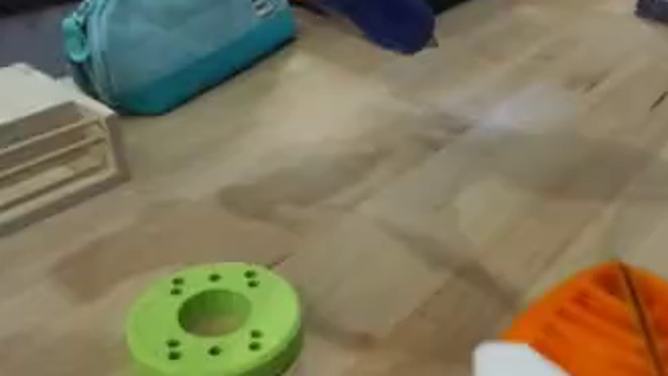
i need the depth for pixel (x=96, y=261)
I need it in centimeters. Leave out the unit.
46.7

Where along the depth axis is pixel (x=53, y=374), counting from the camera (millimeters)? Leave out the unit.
388

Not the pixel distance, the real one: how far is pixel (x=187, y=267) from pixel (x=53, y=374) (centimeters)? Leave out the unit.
10.0

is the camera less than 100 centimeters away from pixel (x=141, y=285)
Yes.

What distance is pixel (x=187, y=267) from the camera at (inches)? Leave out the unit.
18.0

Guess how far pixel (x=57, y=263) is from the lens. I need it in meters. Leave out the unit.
0.466

